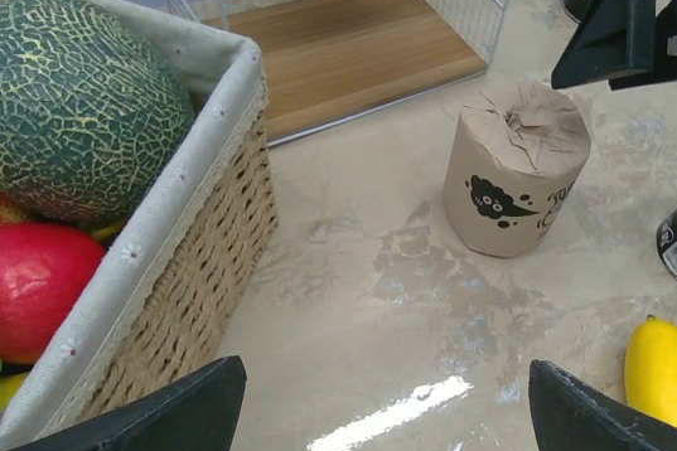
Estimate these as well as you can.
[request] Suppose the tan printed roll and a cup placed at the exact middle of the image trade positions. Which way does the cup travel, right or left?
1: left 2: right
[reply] 2
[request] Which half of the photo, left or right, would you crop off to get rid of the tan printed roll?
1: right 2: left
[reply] 1
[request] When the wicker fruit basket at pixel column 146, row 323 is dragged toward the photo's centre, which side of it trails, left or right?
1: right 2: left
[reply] 2
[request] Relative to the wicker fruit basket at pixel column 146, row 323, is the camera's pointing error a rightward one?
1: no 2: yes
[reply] 2
